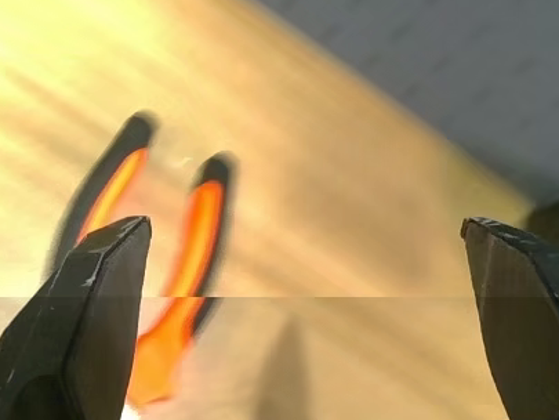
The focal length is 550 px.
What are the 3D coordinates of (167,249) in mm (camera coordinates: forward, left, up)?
(199, 41, -14)

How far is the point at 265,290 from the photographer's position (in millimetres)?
207

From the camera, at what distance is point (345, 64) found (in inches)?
10.33

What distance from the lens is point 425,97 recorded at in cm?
26.1

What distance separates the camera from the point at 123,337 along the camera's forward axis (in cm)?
10.5

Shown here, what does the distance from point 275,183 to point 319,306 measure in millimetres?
53

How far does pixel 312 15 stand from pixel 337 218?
0.312 feet

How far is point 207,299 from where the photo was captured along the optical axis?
196mm

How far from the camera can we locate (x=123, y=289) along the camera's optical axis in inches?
4.24

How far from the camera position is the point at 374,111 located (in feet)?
0.856

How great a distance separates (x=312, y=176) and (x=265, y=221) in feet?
0.104

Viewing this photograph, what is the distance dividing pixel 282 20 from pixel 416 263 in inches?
5.04

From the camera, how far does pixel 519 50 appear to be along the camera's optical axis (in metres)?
0.225

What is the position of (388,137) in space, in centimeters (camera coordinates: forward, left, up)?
(25.8, -5.1, 3.4)

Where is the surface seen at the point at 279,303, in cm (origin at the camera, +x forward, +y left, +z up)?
(20.8, 0.0, -3.5)

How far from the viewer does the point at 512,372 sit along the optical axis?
102mm

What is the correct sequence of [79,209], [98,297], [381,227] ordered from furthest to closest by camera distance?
[381,227], [79,209], [98,297]

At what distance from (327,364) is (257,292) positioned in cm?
3.8

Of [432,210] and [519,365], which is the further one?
[432,210]

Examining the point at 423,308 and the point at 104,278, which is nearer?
the point at 104,278

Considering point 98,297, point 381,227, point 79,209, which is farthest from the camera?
point 381,227

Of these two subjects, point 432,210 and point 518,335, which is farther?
point 432,210

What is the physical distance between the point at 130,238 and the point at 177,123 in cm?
11.2
